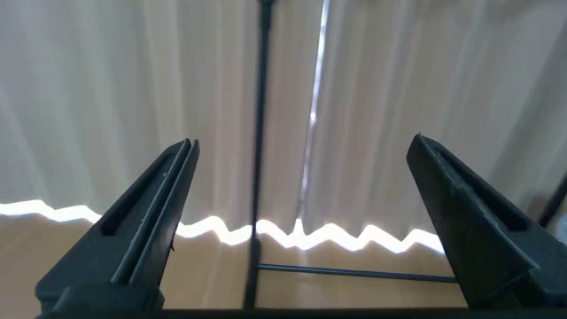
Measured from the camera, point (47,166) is 1055 millimeters away.
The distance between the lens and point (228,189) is 1047 millimeters.
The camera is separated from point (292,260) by 990 millimeters.
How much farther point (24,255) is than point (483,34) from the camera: 152 millimeters.
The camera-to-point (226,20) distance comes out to 786 millimeters.
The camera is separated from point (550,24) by 748 millimeters.
